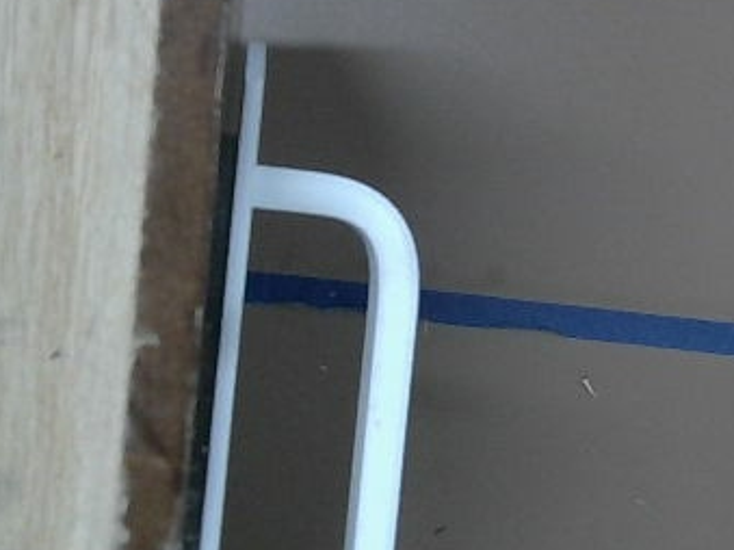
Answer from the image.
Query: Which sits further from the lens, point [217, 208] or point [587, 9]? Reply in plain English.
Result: That's point [587, 9].
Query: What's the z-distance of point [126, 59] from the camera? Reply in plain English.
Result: It's roughly 0.200 m from the lens.
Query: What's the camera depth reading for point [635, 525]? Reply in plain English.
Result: About 0.303 m.
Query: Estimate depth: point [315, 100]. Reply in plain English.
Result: The depth is 0.301 m.
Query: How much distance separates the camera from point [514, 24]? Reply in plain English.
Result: Estimated at 0.298 m.
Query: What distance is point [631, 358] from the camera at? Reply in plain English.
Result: About 0.301 m from the camera.
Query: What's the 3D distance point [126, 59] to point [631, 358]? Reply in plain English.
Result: approx 0.176 m
